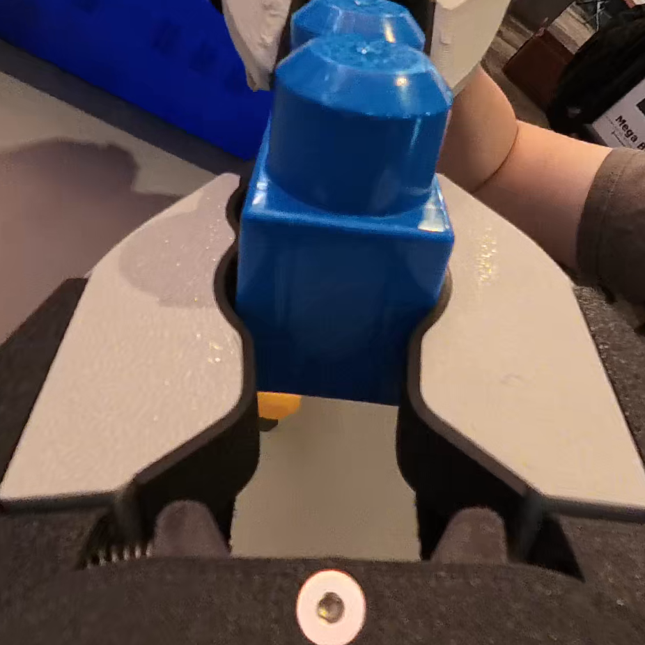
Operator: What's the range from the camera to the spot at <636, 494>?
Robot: 67 mm.
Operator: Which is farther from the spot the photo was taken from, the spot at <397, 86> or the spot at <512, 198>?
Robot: The spot at <512, 198>.
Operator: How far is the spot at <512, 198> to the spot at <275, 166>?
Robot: 404 mm.
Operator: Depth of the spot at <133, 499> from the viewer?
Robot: 68 mm.
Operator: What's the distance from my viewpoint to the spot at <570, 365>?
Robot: 81 mm.
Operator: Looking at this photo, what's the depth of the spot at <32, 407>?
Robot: 76 mm.
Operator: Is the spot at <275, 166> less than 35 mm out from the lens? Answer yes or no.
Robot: No.
